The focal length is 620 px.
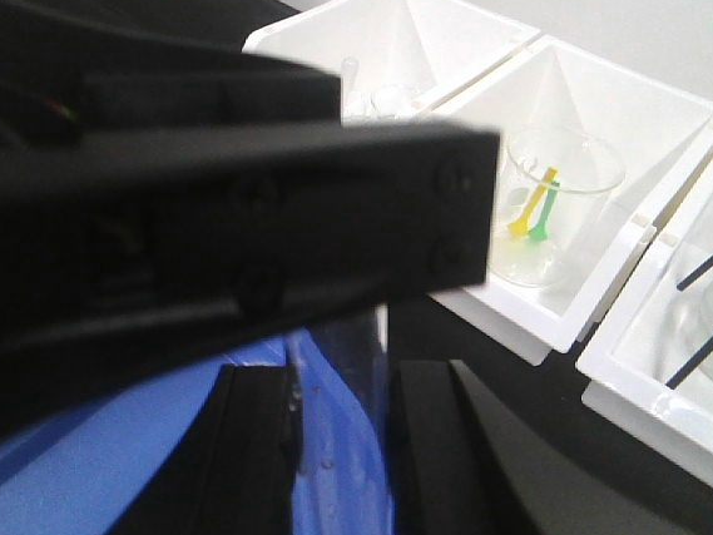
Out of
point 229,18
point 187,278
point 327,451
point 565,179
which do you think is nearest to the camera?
point 187,278

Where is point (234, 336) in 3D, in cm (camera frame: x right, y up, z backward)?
(-1.3, -0.7, -6.6)

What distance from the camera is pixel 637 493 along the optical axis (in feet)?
1.26

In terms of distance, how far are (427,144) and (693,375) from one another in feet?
1.31

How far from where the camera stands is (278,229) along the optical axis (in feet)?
0.21

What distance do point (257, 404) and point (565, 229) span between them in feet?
1.29

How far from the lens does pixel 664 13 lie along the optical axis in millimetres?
506

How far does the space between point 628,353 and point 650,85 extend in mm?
224

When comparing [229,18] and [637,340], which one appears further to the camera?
[229,18]

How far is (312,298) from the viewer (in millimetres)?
70

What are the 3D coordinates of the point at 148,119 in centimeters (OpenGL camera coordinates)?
(-2.3, 1.6, -6.8)

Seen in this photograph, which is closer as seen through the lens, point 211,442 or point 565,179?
point 211,442

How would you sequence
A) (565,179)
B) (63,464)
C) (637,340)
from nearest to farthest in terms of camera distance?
(63,464)
(637,340)
(565,179)

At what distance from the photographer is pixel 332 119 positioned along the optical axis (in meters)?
0.08

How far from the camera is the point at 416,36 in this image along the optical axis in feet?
1.96

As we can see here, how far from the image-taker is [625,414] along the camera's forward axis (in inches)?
14.19

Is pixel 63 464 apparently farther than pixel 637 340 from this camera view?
No

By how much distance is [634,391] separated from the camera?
35.6cm

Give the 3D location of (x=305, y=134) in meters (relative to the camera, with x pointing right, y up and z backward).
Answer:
(-0.005, 0.014, -0.065)

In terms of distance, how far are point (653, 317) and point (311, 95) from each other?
42.3 centimetres

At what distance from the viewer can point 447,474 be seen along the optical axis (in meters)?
0.09
